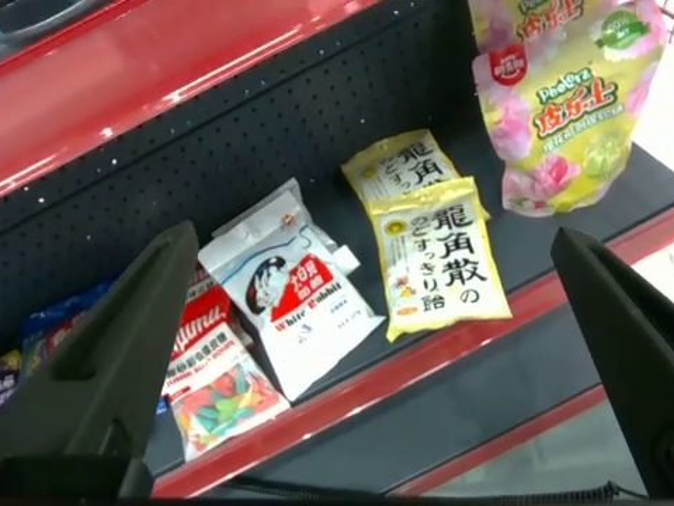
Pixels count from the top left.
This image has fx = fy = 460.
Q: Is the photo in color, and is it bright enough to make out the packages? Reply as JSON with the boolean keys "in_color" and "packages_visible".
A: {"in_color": true, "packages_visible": true}
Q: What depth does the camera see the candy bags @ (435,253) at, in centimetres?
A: 52.7 cm
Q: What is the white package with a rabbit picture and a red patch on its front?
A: It is a bag of White Rabbit candy.
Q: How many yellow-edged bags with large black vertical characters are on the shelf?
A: Two bags
